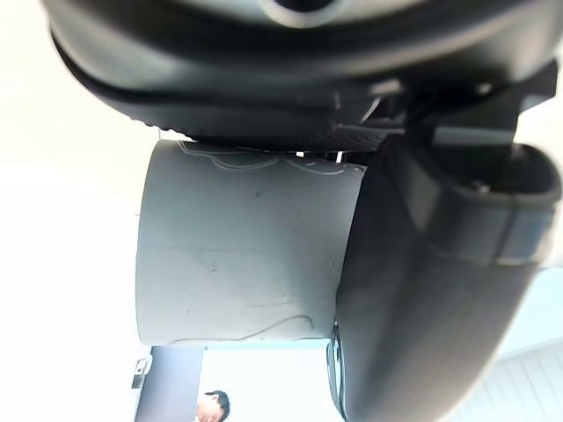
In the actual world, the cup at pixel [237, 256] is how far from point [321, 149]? Roughly 1.5 in.
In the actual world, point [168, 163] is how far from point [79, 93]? Roughly 13.7 in.
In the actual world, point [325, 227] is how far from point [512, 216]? Roughly 1.6 in.
